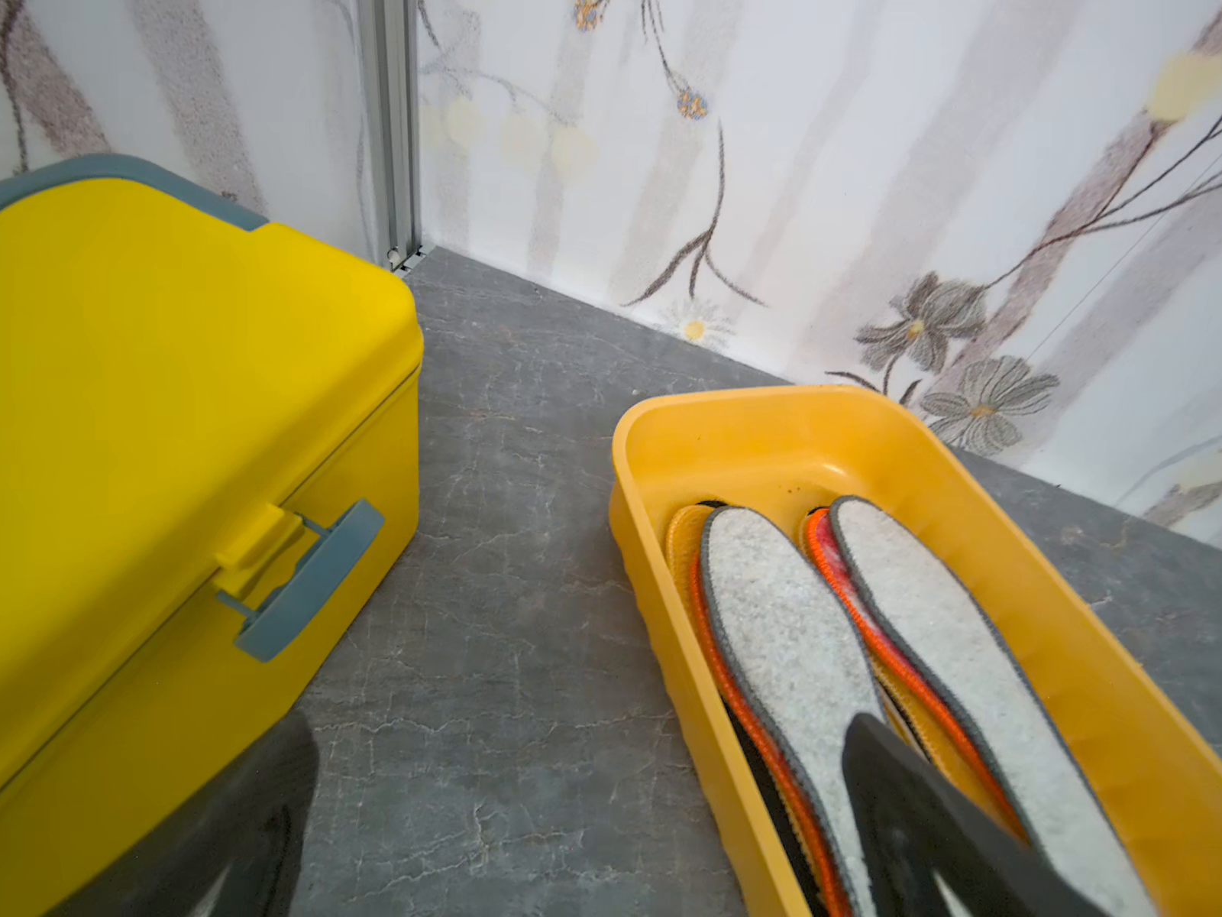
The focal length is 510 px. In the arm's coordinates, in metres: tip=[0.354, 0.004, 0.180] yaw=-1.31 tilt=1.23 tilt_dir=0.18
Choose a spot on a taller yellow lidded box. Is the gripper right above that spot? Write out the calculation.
Taller yellow lidded box: at (79, 437)
Spot straight below the gripper: (488, 867)
Error right in the picture ~ -0.126 m
Error up in the picture ~ 0.062 m
Picture right, in the arm's axes = (cos(yaw), sin(yaw)) = (cos(-1.31), sin(-1.31)) = (0.258, -0.966)
Picture up, in the arm's axes = (-sin(yaw), cos(yaw)) = (0.966, 0.258)
Move = error right * picture right + error up * picture up = -0.126 * (0.258, -0.966) + 0.062 * (0.966, 0.258) = (0.027, 0.138) m
Goal = tip + move = (0.354, 0.004) + (0.027, 0.138) = (0.381, 0.142) m
Distance to move = sqrt(0.027**2 + 0.138**2) = 0.141 m
Lined up (within 0.02 m)? 0.141 >= 0.02, so no
